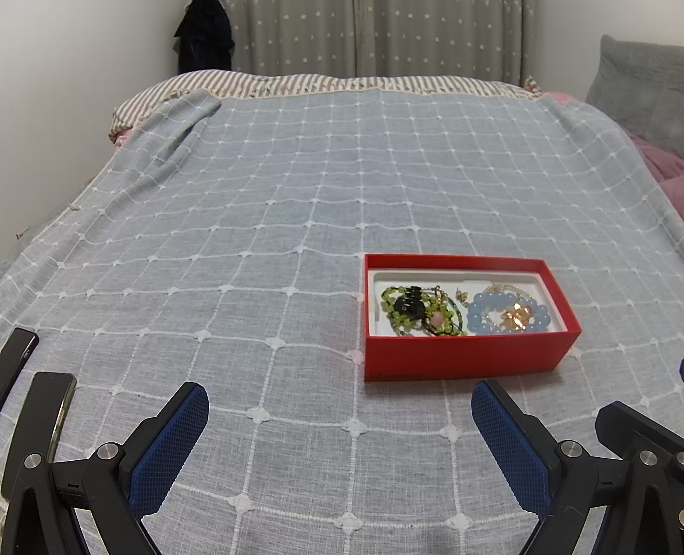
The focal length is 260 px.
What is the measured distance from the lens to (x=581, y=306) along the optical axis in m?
0.290

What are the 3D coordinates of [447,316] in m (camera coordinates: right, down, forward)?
(0.083, 0.024, 0.239)

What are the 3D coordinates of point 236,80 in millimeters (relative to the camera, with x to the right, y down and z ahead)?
(-352, -683, 838)

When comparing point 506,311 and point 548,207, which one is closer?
point 506,311

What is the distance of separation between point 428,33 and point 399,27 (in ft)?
0.677

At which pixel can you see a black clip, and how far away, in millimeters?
[406, 308], 243 millimeters

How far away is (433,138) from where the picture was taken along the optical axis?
68.3cm

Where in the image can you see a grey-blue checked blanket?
(299,205)

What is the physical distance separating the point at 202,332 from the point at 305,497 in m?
0.183

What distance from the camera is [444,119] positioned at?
2.324 feet

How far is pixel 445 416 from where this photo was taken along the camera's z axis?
0.214 metres

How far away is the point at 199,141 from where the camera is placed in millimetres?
721

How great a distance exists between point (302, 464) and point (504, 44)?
2577 millimetres

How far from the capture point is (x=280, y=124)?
0.772 meters

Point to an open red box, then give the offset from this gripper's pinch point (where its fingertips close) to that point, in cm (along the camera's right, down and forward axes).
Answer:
[465, 354], offset (9.0, 1.5, 8.5)

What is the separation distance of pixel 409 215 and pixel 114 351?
0.417 m

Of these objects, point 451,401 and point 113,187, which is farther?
point 113,187

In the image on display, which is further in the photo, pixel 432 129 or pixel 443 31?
pixel 443 31

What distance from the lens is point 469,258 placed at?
0.269m

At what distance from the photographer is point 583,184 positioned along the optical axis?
1.767 ft
